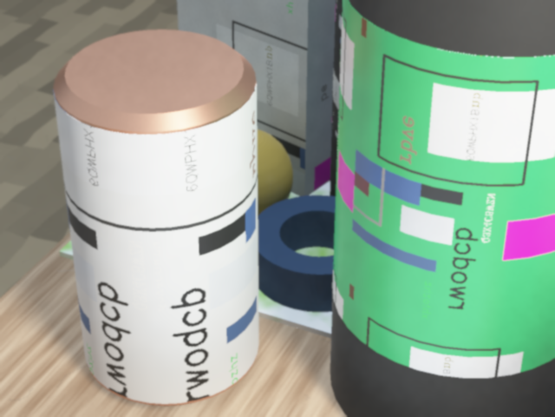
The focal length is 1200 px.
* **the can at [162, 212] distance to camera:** 382mm
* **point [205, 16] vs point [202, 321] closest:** point [202, 321]
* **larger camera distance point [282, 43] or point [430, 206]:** point [282, 43]
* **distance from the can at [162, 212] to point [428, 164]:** 89mm
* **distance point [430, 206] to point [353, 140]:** 33mm
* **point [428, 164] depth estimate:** 345mm
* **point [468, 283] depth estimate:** 364mm
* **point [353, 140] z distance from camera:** 366mm
